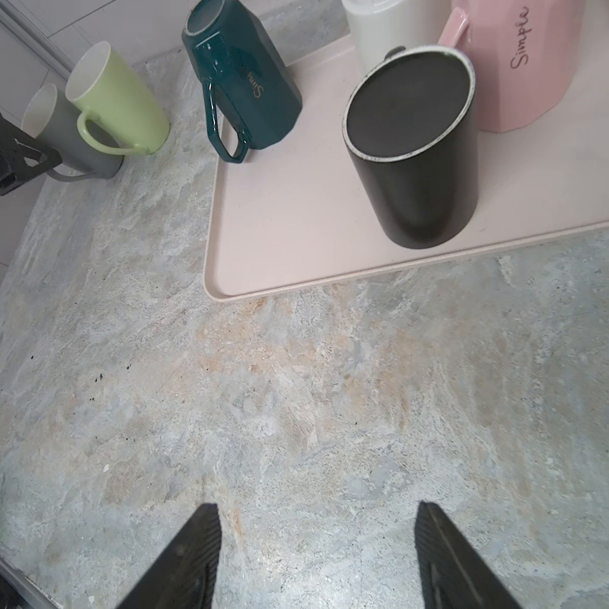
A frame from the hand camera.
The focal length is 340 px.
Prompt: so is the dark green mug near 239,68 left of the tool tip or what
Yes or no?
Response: yes

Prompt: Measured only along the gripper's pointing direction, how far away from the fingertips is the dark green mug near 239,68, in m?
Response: about 0.336 m

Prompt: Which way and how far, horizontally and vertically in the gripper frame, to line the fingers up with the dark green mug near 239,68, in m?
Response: left by 0.079 m / up by 0.146 m

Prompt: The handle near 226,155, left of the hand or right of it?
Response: left

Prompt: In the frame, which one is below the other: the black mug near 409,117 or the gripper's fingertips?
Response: the gripper's fingertips

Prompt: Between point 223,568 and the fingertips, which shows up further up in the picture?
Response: the fingertips

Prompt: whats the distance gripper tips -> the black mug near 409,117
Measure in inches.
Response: about 8.3 in

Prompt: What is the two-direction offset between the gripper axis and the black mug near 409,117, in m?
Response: right by 0.054 m / up by 0.100 m

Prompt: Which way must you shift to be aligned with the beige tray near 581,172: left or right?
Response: right

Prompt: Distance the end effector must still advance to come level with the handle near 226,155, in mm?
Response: about 369 mm

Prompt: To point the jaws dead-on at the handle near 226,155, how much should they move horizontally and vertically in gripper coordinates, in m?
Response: left by 0.109 m / up by 0.073 m

